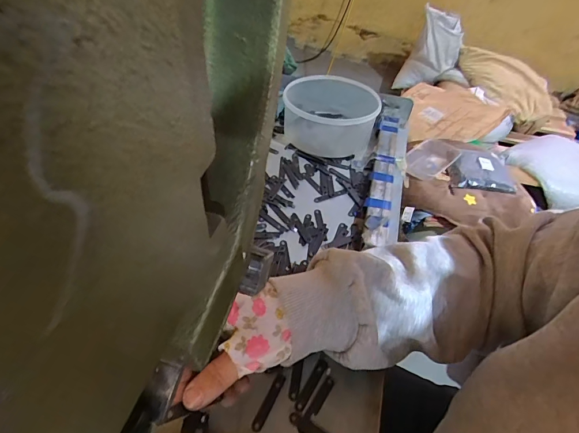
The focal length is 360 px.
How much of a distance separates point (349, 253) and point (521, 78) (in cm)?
222.6

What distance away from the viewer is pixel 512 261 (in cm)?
30.4

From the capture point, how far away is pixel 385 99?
0.640 m

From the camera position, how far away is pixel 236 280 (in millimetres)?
169

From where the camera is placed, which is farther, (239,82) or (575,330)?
(575,330)

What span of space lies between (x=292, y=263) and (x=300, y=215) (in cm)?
7.6

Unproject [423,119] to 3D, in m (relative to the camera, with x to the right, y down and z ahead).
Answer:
(0.703, -0.509, 1.907)

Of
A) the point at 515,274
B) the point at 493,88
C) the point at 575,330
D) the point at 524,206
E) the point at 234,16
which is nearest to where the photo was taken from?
the point at 234,16

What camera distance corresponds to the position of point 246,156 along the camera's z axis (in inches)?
5.89

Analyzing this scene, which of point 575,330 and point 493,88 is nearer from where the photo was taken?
point 575,330

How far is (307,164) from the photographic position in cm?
55.0

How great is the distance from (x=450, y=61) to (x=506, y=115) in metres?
0.506

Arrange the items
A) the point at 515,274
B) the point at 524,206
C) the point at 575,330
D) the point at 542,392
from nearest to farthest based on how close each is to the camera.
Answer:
the point at 575,330 → the point at 542,392 → the point at 515,274 → the point at 524,206

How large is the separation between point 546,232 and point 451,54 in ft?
6.897

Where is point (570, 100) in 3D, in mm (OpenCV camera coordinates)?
(1768, -732, 2291)

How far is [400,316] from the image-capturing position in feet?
0.929

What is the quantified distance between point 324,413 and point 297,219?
0.223 metres

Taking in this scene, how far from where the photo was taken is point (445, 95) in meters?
1.999

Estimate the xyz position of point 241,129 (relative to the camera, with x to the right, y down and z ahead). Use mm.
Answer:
(-20, -36, 149)

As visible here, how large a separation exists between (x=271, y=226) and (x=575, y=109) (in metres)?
2.669

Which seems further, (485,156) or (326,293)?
(485,156)

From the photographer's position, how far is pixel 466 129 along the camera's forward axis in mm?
1797

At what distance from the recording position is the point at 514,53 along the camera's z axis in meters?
2.107
